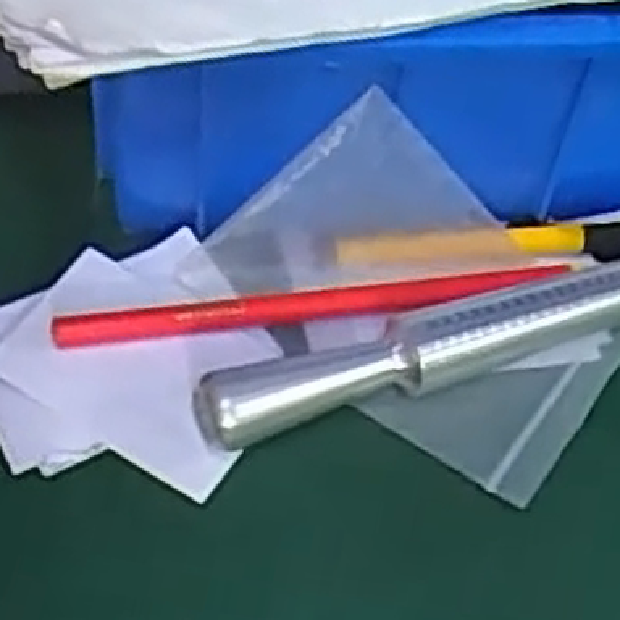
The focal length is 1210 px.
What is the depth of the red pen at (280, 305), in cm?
35.8
